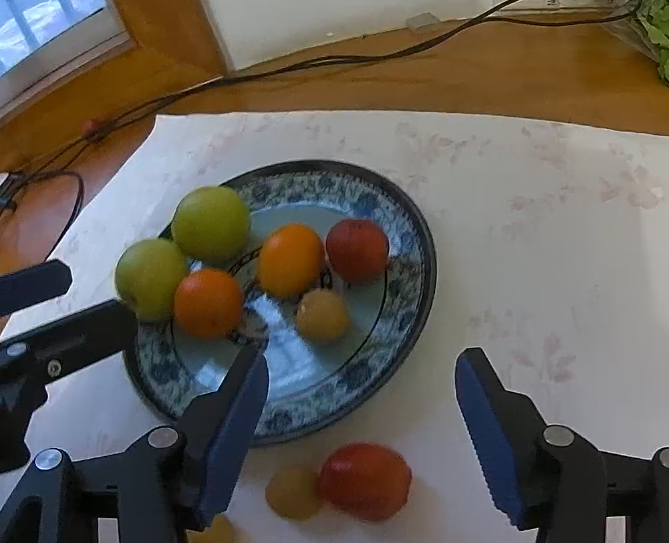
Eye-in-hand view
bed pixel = not found
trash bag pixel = trash bag not found
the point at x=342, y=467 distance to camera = 14 cm
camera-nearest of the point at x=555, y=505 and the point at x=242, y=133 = the point at x=555, y=505
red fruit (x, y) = x=357, y=250
